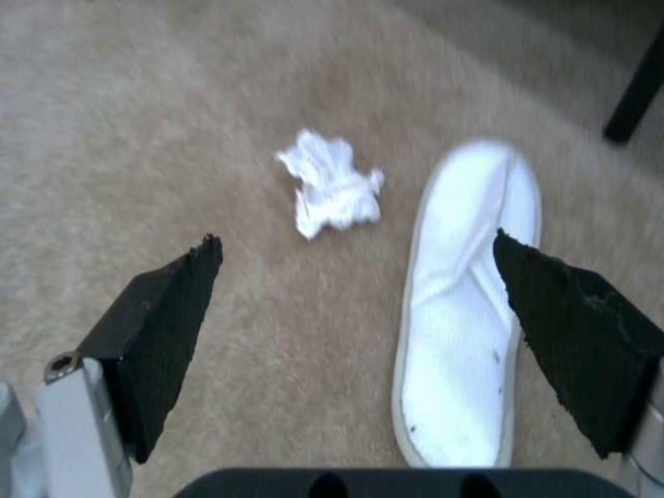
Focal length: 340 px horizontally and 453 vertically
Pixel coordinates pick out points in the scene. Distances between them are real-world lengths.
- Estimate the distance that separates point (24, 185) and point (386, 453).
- approx 472 millimeters
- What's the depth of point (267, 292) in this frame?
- Its depth is about 320 millimeters.
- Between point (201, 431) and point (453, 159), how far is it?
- Straight line: 310 millimeters.
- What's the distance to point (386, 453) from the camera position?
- That's 250 millimeters.
